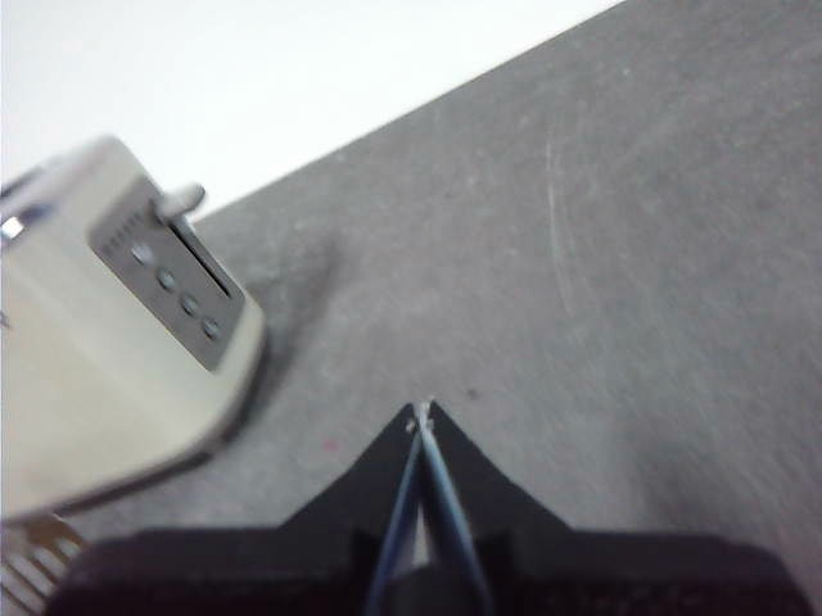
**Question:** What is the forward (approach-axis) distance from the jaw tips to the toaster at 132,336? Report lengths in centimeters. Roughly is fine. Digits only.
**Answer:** 19

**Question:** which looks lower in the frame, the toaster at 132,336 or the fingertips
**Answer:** the fingertips

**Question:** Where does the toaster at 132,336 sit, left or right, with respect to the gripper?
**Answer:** left

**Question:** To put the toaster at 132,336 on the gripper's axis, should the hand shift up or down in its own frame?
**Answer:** down

